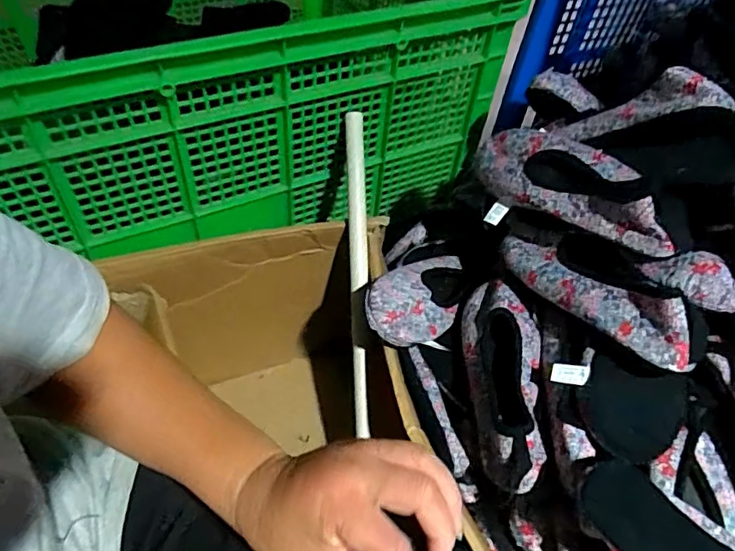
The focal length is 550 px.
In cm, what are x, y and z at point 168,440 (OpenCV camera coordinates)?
(-12.8, 10.6, 35.7)

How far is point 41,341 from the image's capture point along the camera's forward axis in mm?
336

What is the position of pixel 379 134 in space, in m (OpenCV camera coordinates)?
(0.017, -0.207, 0.813)

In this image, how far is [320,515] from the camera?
0.999ft

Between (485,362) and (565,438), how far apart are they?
116 millimetres

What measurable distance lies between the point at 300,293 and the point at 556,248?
0.372m

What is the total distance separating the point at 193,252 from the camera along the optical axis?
72.2 cm

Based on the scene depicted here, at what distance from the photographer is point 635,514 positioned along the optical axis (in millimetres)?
490

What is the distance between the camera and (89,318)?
1.191 ft

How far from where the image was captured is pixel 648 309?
521 mm

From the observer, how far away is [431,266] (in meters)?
0.721

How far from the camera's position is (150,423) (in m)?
0.360

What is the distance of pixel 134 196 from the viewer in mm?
693

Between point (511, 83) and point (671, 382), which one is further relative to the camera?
point (511, 83)

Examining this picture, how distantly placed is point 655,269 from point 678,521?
0.759 feet

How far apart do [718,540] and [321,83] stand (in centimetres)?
63.7

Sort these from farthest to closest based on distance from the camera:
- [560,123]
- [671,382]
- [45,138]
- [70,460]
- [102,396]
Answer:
[560,123]
[45,138]
[671,382]
[70,460]
[102,396]

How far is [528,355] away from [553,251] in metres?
0.122

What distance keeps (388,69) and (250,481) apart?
0.567m

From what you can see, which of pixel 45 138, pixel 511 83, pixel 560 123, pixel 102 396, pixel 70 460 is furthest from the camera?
pixel 511 83

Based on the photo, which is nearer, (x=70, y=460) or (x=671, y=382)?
(x=70, y=460)

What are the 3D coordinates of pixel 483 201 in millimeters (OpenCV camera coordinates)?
(167, -107, 800)
